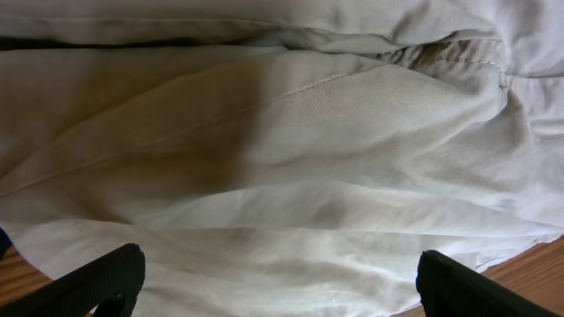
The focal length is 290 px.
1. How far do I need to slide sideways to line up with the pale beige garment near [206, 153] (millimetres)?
38 to the left
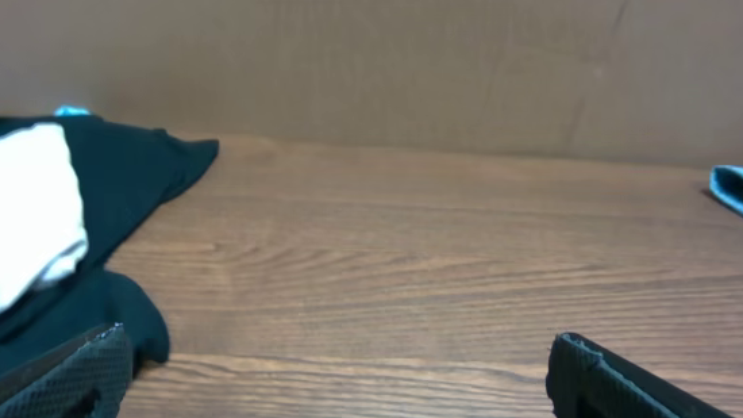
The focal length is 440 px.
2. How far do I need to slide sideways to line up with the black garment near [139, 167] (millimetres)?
219 to the left
